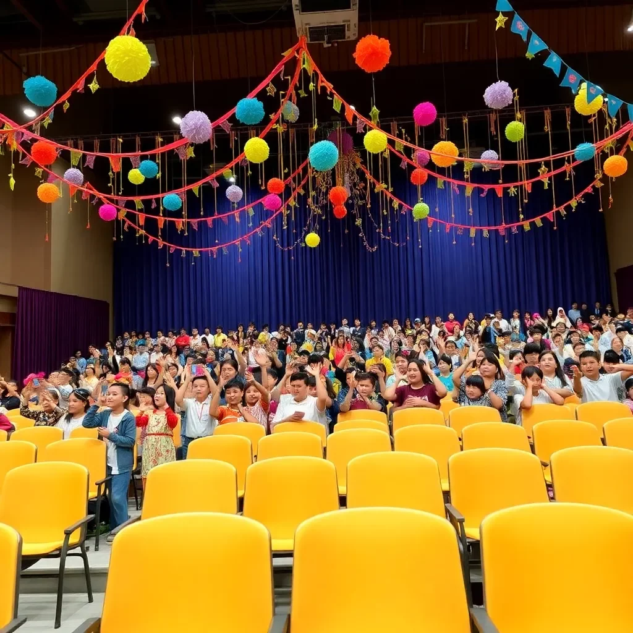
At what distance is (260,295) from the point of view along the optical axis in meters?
17.3

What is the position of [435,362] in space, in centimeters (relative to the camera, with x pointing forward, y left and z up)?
(910, -212, -82)

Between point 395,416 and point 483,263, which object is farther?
point 483,263

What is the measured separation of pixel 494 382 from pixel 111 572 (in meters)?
3.83

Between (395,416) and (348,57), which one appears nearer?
(395,416)

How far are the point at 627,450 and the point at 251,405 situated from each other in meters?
3.26

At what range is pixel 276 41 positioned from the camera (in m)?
9.12

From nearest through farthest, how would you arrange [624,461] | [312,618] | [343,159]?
[312,618] → [624,461] → [343,159]

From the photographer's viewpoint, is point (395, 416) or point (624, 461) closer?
point (624, 461)

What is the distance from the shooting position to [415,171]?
26.0 ft

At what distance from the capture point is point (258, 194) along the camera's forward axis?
56.4 feet

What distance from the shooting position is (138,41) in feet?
13.3

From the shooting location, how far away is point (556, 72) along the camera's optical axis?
16.4 feet

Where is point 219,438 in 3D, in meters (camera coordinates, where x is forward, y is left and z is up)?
(3.80, 0.72, -0.91)

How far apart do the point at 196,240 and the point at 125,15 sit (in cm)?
828

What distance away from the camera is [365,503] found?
9.09 ft

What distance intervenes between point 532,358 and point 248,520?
14.4 feet

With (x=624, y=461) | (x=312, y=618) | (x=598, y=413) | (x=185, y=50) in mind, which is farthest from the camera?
(x=185, y=50)

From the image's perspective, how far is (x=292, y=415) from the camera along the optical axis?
451cm

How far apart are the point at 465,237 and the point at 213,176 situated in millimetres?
11361

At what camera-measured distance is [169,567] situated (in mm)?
1801

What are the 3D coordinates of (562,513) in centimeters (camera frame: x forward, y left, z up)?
(183, -88, -70)

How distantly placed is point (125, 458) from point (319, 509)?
1.94 meters
